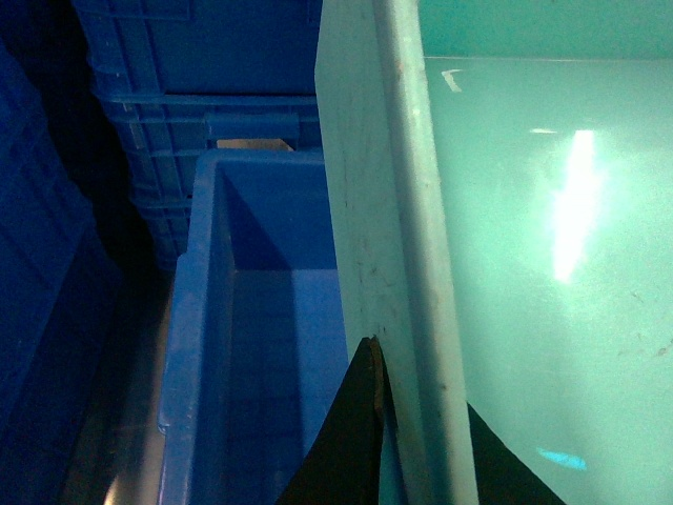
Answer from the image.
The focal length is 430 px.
Q: At what distance from the camera does the spot at (495,300) appear? I need it in centimetres. Digits only.
A: 15.9
Q: Check if the spot at (553,98) is closer to camera than the spot at (384,82). Answer yes or no.
A: No
Q: How much is the distance from the spot at (436,66) to the spot at (194,67)? I need it in centimetres. Digits only.
A: 30.6
Q: More than 8.3 centimeters between the camera and the spot at (436,66)? Answer yes or no.
A: Yes
